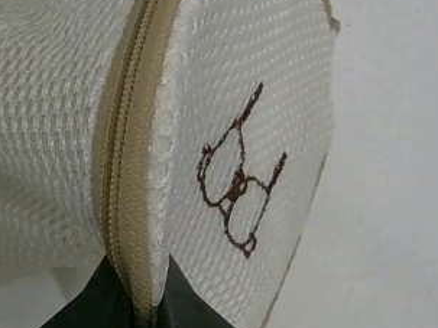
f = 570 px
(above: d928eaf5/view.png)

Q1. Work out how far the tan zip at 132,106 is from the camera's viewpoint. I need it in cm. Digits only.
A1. 10.6

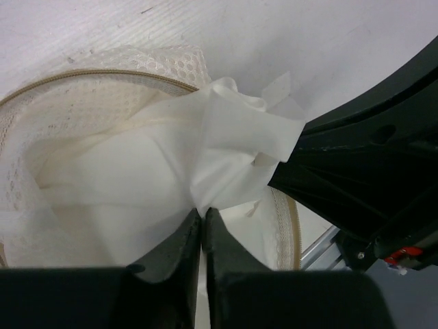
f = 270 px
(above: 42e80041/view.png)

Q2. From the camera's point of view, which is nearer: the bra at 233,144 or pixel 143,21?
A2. bra at 233,144

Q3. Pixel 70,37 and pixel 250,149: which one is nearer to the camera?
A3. pixel 250,149

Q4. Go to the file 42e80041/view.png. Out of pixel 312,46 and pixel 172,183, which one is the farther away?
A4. pixel 312,46

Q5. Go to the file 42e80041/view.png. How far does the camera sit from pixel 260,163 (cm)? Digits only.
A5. 14.4

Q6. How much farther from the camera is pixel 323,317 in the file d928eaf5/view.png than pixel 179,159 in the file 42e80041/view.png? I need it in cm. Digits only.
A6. 24.1

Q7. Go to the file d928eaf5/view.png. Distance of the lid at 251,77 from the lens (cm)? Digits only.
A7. 17.4

